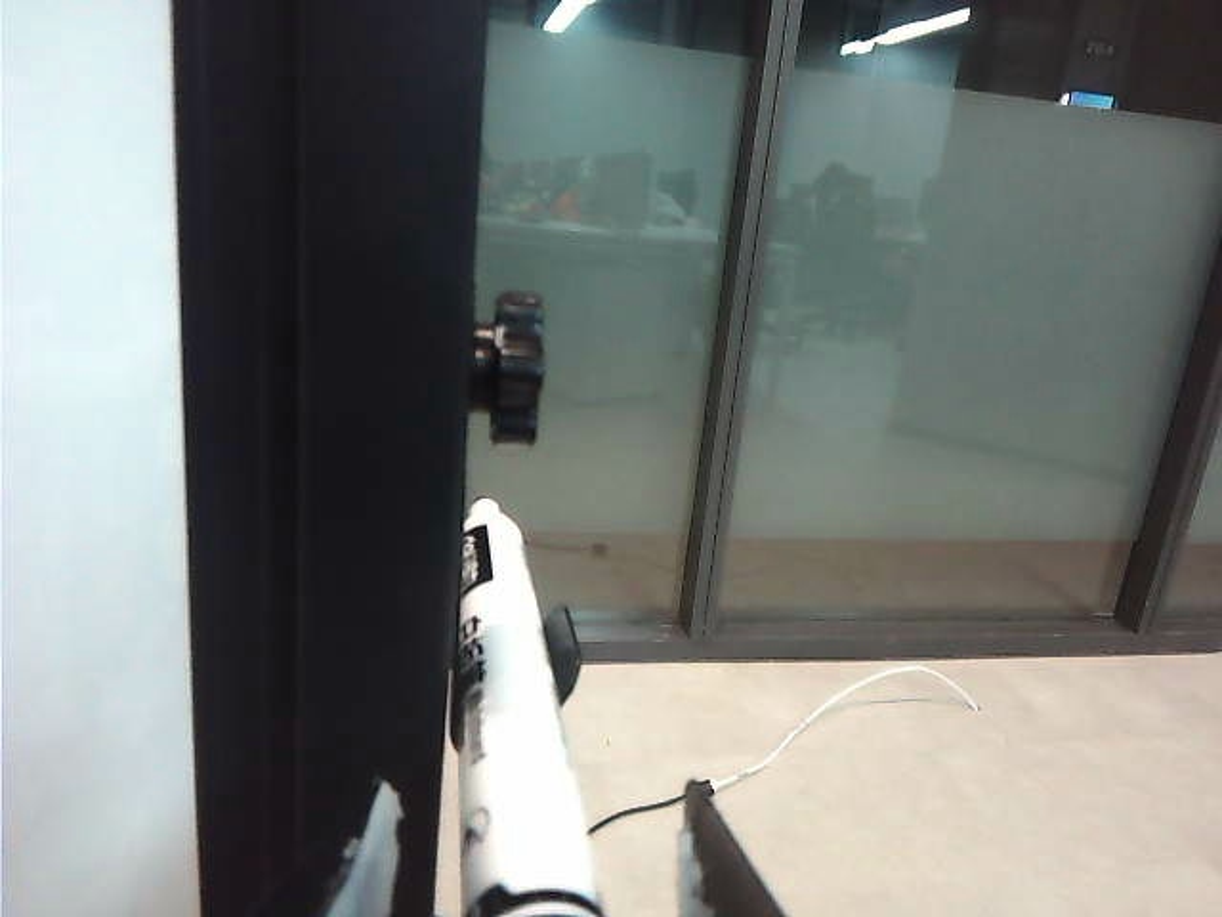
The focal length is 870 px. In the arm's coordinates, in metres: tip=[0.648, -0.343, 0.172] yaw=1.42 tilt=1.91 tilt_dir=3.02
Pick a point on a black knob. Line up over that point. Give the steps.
Black knob: at (510, 362)
Where the gripper would land: (537, 831)
Offset right in the picture ≈ -0.011 m
Offset up in the picture ≈ 0.031 m
Picture right, in the arm's axes = (cos(yaw), sin(yaw)) = (cos(1.42), sin(1.42)) = (0.150, 0.989)
Picture up, in the arm's axes = (-sin(yaw), cos(yaw)) = (-0.989, 0.150)
Move = offset right × picture right + offset up × picture up = -0.011 × (0.150, 0.989) + 0.031 × (-0.989, 0.150) = (-0.032, -0.006) m
Target = tip + move = (0.648, -0.343) + (-0.032, -0.006) = (0.616, -0.349) m
Length of the move = √((-0.032)² + (-0.006)²) = 0.033 m
Lined up to begin with (within 0.02 m)? 0.033 ≥ 0.02, so no
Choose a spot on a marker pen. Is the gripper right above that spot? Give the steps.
Marker pen: at (510, 765)
Where the gripper would land: (537, 831)
Offset right in the picture ≈ -0.005 m
Offset up in the picture ≈ 0.010 m
Picture right, in the arm's axes = (cos(yaw), sin(yaw)) = (cos(1.42), sin(1.42)) = (0.150, 0.989)
Picture up, in the arm's axes = (-sin(yaw), cos(yaw)) = (-0.989, 0.150)
Move = offset right × picture right + offset up × picture up = -0.005 × (0.150, 0.989) + 0.010 × (-0.989, 0.150) = (-0.011, -0.003) m
Target = tip + move = (0.648, -0.343) + (-0.011, -0.003) = (0.637, -0.346) m
Length of the move = √((-0.011)² + (-0.003)²) = 0.011 m
Lined up (within 0.02 m)? 0.011 < 0.02, so yes
